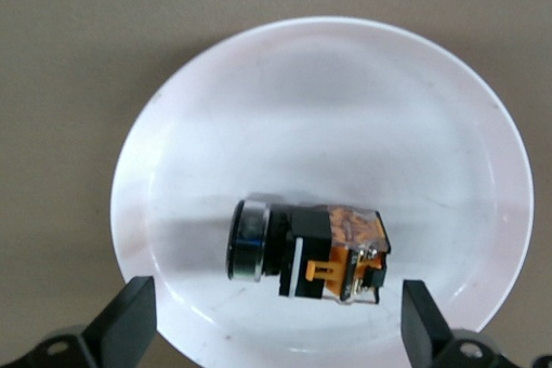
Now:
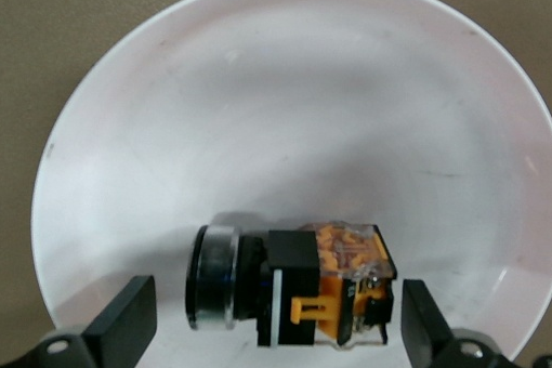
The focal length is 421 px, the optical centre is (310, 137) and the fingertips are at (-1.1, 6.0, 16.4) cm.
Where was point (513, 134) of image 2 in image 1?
[500, 191]
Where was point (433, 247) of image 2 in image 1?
[414, 254]
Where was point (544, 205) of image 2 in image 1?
[506, 250]
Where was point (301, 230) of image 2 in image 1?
[317, 209]
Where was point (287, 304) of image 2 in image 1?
[304, 265]
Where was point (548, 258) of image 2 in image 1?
[496, 290]
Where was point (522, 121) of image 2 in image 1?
[510, 183]
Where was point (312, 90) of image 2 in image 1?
[360, 109]
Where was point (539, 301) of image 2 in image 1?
[480, 320]
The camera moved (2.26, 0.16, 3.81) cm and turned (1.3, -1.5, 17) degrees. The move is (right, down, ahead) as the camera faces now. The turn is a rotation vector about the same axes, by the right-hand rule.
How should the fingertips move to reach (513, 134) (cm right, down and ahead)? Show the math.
In image 1: (500, 191)
Lens distortion: small
Corrected for the turn = (500, 191) rotated by (-1.3, 1.5, -17) degrees = (523, 141)
Shift in x = 523 - 513 = 10 px
Pixels from centre = 523 - 310 = 213 px
Depth = (focal length * move right - pixels from centre * move ahead) / shift = (421 * 2.26 - 213 * 3.81) / 10 = (951.46 - 811.53) / 10 = 139.93 / 10 = 14.0 cm
Right of the camera = (x - centre x) * depth / focal length = (513 - 310) * 14.0 / 421 = 6.8 cm
Down from the camera = (y - centre y) * depth / focal length = (134 - 137) * 14.0 / 421 = -0.1 cm
Offset = (right, down, depth) - fingertips = (6.8, -0.1, 14.0) - (-1.1, 6.0, 16.4) = (7.9, -6.1, -2.4) cm
Would the fingertips close on that exact spot? no
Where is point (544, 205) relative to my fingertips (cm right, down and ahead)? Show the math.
In image 1: (506, 250)
Lens distortion: small, but the parallax is too slight for a reliable depth
Estimated depth ~ 15.1 cm
Right of the camera = (x - centre x) * depth / focal length = (544 - 310) * 15.1 / 421 = 8.4 cm
Down from the camera = (y - centre y) * depth / focal length = (205 - 137) * 15.1 / 421 = 2.4 cm
Offset = (right, down, depth) - fingertips = (8.4, 2.4, 15.1) - (-1.1, 6.0, 16.4) = (9.5, -3.6, -1.3) cm
Would the fingertips close on that exact spot? no
